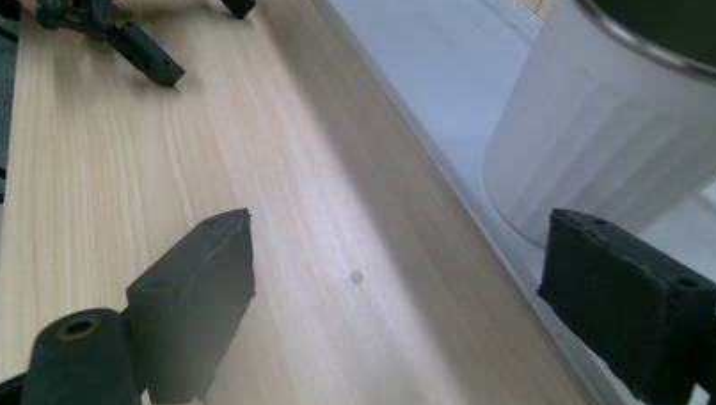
Measured from the camera, the cup at (628, 127) is 11.8 cm away.
Measured from the camera, the spot at pixel (222, 139) is 23.1 cm away.
In camera coordinates, the spot at pixel (708, 167) has a depth of 12.0 cm.
Of the spot at pixel (20, 242) and the spot at pixel (365, 91), the one sitting further away is the spot at pixel (365, 91).
